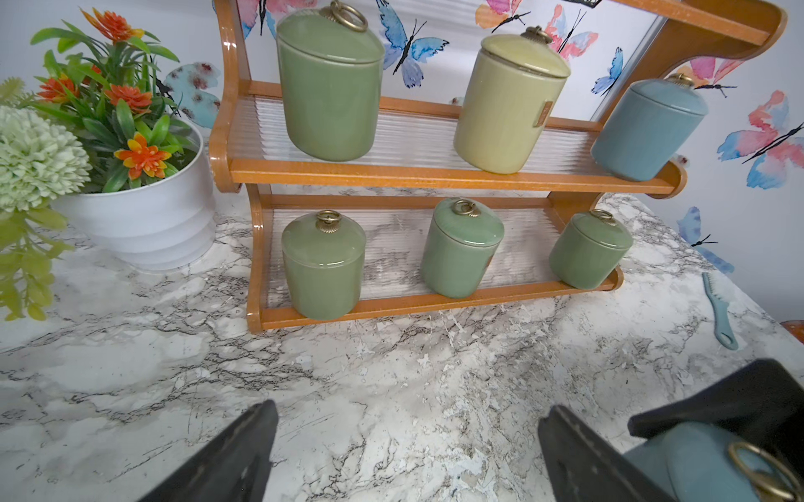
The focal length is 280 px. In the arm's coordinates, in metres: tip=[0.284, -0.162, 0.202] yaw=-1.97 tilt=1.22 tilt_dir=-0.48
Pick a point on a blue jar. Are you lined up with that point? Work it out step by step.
Blue jar: pixel (660, 110)
Where the gripper would land if it went straight down: (359, 484)
Gap right in the picture ≈ 0.245 m
Gap up in the picture ≈ 0.254 m
Picture right, in the arm's axes = (cos(yaw), sin(yaw)) = (cos(-1.97), sin(-1.97)) = (-0.389, -0.921)
Picture up, in the arm's axes = (-sin(yaw), cos(yaw)) = (0.921, -0.389)
Move = gap right × picture right + gap up × picture up = 0.245 × (-0.389, -0.921) + 0.254 × (0.921, -0.389) = (0.139, -0.324) m
Goal = tip + move = (0.284, -0.162) + (0.139, -0.324) = (0.423, -0.486) m
Length of the move = √(0.139² + (-0.324)²) = 0.353 m
Lined up (within 0.02 m)? 0.353 ≥ 0.02, so no
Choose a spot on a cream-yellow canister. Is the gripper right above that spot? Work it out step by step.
Cream-yellow canister: pixel (520, 74)
Where the gripper would land if it went straight down: (359, 484)
Gap right in the picture ≈ 0.081 m
Gap up in the picture ≈ 0.213 m
Picture right, in the arm's axes = (cos(yaw), sin(yaw)) = (cos(-1.97), sin(-1.97)) = (-0.389, -0.921)
Picture up, in the arm's axes = (-sin(yaw), cos(yaw)) = (0.921, -0.389)
Move = gap right × picture right + gap up × picture up = 0.081 × (-0.389, -0.921) + 0.213 × (0.921, -0.389) = (0.165, -0.157) m
Goal = tip + move = (0.284, -0.162) + (0.165, -0.157) = (0.449, -0.319) m
Length of the move = √(0.165² + (-0.157)²) = 0.228 m
Lined up (within 0.02 m)? 0.228 ≥ 0.02, so no
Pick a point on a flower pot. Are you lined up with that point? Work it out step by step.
Flower pot: pixel (152, 224)
Where the gripper would land if it went straight down: (359, 484)
Gap right in the picture ≈ -0.209 m
Gap up in the picture ≈ 0.165 m
Picture right, in the arm's axes = (cos(yaw), sin(yaw)) = (cos(-1.97), sin(-1.97)) = (-0.389, -0.921)
Picture up, in the arm's axes = (-sin(yaw), cos(yaw)) = (0.921, -0.389)
Move = gap right × picture right + gap up × picture up = -0.209 × (-0.389, -0.921) + 0.165 × (0.921, -0.389) = (0.233, 0.128) m
Goal = tip + move = (0.284, -0.162) + (0.233, 0.128) = (0.517, -0.034) m
Length of the move = √(0.233² + 0.128²) = 0.266 m
Lined up (within 0.02 m)? 0.266 ≥ 0.02, so no
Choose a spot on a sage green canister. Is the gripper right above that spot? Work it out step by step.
Sage green canister: pixel (331, 51)
Where the gripper would land if it went straight down: (359, 484)
Gap right in the picture ≈ -0.057 m
Gap up in the picture ≈ 0.183 m
Picture right, in the arm's axes = (cos(yaw), sin(yaw)) = (cos(-1.97), sin(-1.97)) = (-0.389, -0.921)
Picture up, in the arm's axes = (-sin(yaw), cos(yaw)) = (0.921, -0.389)
Move = gap right × picture right + gap up × picture up = -0.057 × (-0.389, -0.921) + 0.183 × (0.921, -0.389) = (0.191, -0.019) m
Goal = tip + move = (0.284, -0.162) + (0.191, -0.019) = (0.475, -0.181) m
Length of the move = √(0.191² + (-0.019)²) = 0.192 m
Lined up (within 0.02 m)? 0.192 ≥ 0.02, so no
